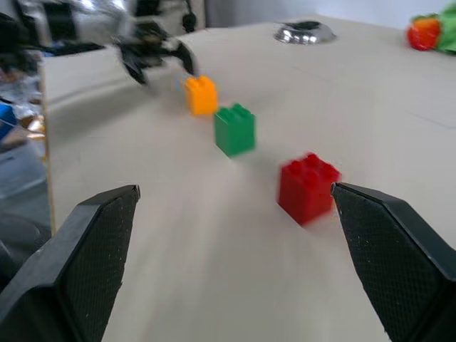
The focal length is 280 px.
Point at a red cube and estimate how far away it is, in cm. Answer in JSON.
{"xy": [308, 187], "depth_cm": 20.0}
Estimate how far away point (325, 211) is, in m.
0.225
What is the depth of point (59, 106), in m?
0.448
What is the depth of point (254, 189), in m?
0.259
